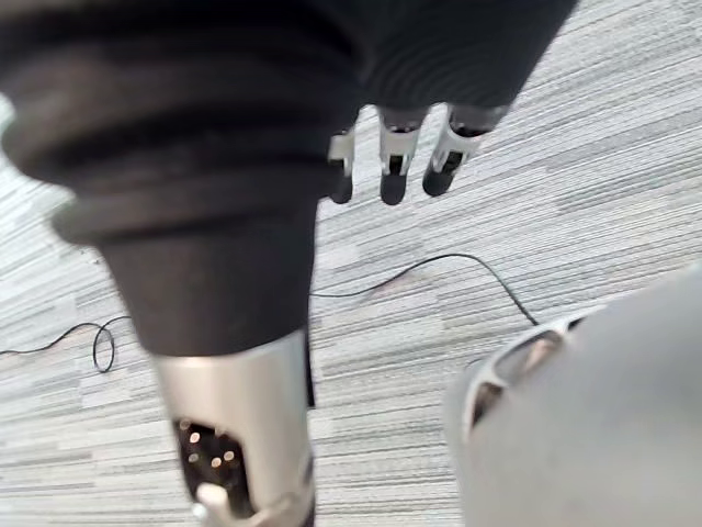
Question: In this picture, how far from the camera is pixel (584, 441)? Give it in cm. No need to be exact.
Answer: About 11 centimetres.

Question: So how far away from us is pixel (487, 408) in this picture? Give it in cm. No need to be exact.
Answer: About 14 centimetres.

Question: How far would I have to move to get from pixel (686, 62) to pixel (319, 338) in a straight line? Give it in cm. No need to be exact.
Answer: About 70 centimetres.

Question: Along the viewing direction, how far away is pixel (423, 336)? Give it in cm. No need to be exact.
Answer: About 53 centimetres.

